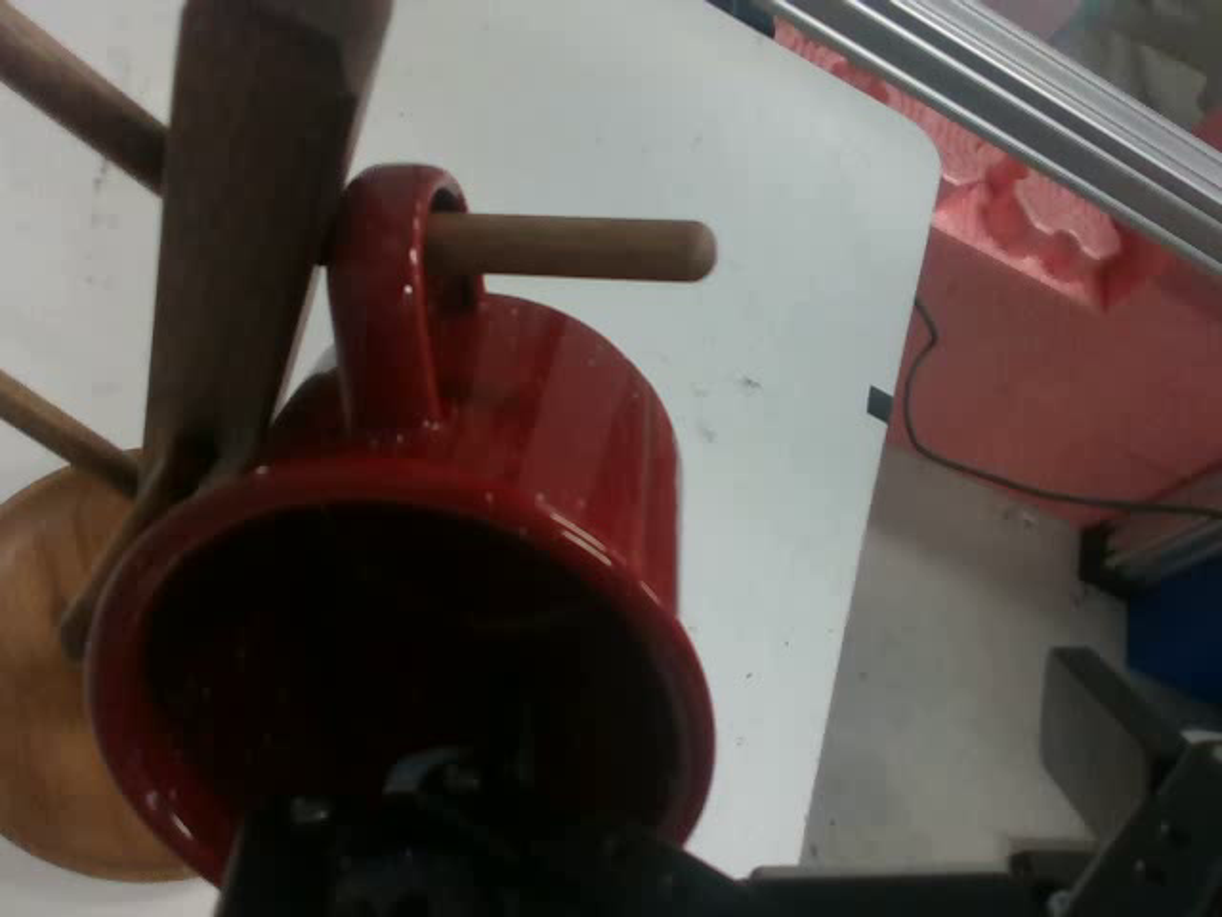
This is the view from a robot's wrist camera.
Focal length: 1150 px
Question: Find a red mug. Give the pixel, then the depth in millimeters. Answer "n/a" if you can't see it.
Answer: (499, 497), 158 mm

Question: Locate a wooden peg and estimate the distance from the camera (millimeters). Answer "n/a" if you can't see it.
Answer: (590, 247), 169 mm

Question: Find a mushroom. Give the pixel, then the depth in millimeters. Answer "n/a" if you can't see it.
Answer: n/a

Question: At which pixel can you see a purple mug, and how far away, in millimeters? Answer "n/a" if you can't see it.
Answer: n/a

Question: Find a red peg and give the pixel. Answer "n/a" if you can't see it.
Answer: n/a

